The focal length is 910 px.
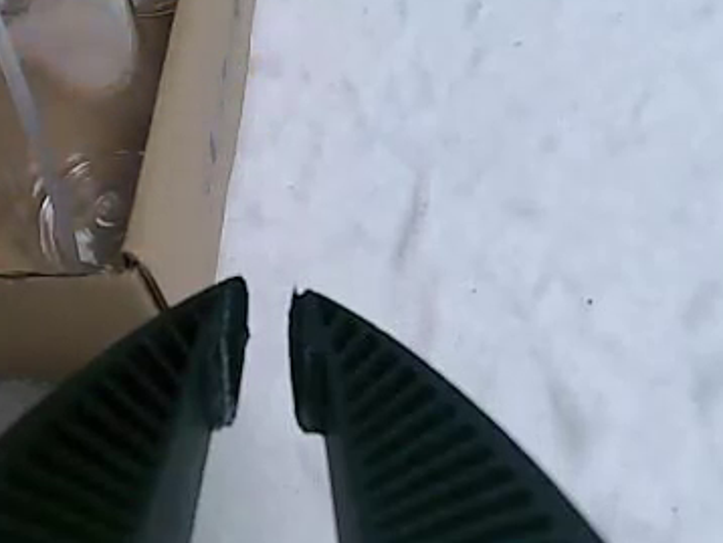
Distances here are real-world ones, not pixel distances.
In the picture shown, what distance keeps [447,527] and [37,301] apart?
0.103m

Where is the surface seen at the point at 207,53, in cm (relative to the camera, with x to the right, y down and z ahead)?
(-3.5, -4.9, 20.3)

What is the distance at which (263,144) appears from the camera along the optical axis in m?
0.236

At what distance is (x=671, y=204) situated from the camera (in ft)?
0.717

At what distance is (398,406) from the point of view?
0.118m

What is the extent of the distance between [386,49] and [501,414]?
0.359ft

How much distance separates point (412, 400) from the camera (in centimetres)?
11.9

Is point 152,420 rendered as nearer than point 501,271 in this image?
Yes

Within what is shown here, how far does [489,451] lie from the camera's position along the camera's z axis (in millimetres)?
108

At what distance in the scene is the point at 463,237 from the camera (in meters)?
0.217

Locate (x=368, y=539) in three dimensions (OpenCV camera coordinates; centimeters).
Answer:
(0.1, 2.7, 9.6)

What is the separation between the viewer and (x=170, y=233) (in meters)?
0.177

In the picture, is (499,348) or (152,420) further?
(499,348)

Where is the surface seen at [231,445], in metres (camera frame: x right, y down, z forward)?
(-0.028, 0.037, 0.196)

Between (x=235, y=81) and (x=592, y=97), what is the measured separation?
0.093m

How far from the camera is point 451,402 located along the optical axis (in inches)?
4.64

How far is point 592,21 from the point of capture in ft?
0.821

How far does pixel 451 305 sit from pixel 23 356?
0.310 feet

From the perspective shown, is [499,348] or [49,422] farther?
[499,348]

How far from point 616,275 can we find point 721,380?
0.031m
